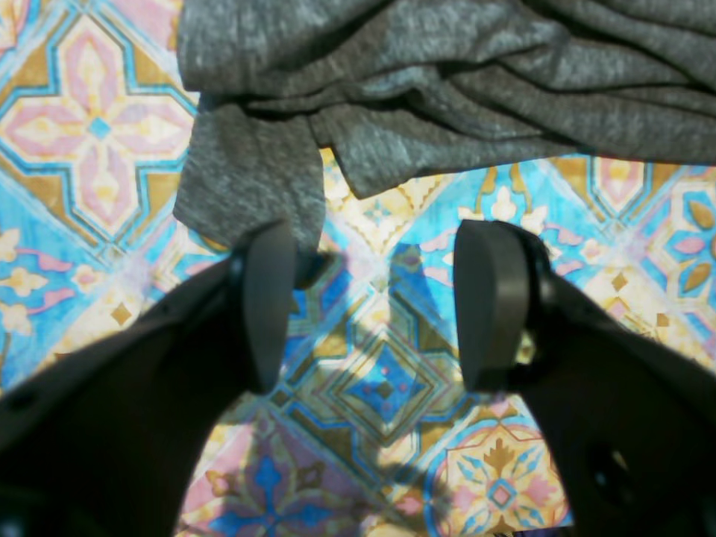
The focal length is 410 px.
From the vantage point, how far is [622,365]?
6.3 centimetres

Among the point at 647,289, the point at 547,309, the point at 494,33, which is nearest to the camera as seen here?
the point at 547,309

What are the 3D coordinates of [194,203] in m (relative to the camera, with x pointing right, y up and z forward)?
(-0.072, 0.029, 0.186)

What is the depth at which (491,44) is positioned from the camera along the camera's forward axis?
162mm

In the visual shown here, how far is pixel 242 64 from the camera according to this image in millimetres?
146

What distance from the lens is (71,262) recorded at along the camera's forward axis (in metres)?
0.197

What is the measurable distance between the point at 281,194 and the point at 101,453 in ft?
0.456

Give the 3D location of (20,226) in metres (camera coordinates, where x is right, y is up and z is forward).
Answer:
(-0.154, 0.019, 0.195)

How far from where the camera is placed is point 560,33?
166mm

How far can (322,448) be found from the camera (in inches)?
8.35

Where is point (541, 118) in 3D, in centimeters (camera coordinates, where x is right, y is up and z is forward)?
(8.5, 6.9, 18.1)

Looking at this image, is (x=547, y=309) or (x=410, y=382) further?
(x=410, y=382)

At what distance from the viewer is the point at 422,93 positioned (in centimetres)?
17.0

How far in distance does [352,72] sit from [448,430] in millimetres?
180

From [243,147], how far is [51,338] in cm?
13.0

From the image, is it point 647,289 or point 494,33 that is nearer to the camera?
point 494,33

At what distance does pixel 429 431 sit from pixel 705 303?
168mm

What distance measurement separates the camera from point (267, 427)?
210 mm

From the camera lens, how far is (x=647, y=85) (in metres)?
0.175

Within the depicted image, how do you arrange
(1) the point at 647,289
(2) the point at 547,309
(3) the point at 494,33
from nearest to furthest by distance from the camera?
(2) the point at 547,309 < (3) the point at 494,33 < (1) the point at 647,289

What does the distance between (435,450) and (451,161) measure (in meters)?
0.150

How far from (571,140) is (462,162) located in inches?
2.30

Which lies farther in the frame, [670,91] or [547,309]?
[670,91]
